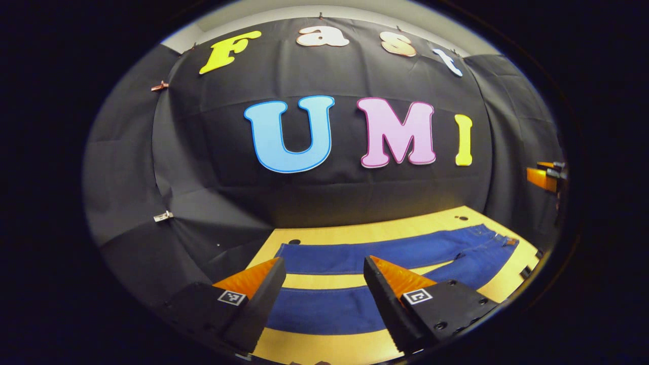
Let me know the depth of the bench at column 364, row 234. Reply in plain English. The camera is separated from the bench at column 364, row 234 by 685 mm.
Say the depth of the surface at column 218, row 138. Reply in plain English. The depth at the surface at column 218, row 138 is 554 mm.
Depth reading at the surface at column 372, row 112? Reply in plain English. Relative to the camera, the surface at column 372, row 112 sits at a depth of 564 mm.
